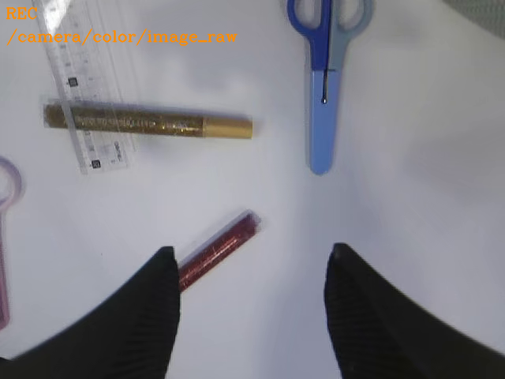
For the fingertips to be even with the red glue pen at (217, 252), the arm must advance 12.5 centimetres.
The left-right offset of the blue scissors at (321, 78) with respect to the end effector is 5.0 centimetres to the right.
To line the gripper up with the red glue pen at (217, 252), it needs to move 2.1 centimetres to the left.
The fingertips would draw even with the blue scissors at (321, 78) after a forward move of 15.5 centimetres.
